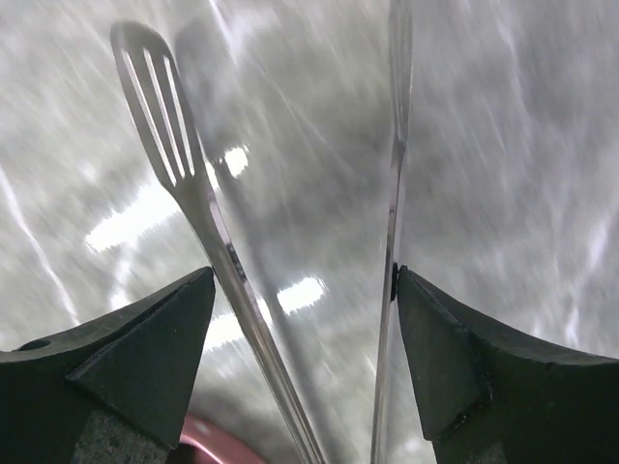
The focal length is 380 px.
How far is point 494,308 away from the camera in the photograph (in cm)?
17.7

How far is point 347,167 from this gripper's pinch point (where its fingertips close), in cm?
5.0

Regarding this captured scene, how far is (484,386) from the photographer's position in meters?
0.07

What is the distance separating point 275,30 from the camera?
14.7 centimetres

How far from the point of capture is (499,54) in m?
0.14

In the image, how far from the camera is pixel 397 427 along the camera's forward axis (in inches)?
7.88

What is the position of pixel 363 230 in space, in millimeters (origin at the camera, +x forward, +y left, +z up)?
(169, -21, 0)

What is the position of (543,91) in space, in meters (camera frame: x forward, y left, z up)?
(0.148, -0.089, 0.054)

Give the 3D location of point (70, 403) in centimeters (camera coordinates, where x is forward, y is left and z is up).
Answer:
(6.5, 4.3, -3.0)

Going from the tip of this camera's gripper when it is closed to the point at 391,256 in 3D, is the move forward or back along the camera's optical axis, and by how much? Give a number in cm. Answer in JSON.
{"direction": "forward", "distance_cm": 2.3}

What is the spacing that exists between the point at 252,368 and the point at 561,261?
0.15 meters

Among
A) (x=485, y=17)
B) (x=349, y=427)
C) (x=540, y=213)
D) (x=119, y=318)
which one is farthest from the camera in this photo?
(x=349, y=427)

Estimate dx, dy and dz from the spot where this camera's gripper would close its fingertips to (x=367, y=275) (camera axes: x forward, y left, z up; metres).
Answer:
(0.026, -0.028, -0.003)

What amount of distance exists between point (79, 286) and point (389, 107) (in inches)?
6.60

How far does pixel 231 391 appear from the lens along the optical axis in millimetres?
199

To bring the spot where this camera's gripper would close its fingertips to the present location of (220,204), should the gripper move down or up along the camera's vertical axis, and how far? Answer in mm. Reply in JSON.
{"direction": "up", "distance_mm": 30}

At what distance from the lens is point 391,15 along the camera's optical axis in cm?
14.3

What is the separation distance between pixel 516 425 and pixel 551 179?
0.422 ft

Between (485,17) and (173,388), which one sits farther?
(485,17)

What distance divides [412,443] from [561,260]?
12.1cm

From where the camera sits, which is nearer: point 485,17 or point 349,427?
point 485,17

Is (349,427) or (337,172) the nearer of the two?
(337,172)

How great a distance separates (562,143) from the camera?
0.504 feet

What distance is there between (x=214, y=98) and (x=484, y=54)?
0.354 feet

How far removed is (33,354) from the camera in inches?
2.61

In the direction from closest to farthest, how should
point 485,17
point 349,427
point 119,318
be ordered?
1. point 119,318
2. point 485,17
3. point 349,427

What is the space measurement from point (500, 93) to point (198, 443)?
20.5 centimetres
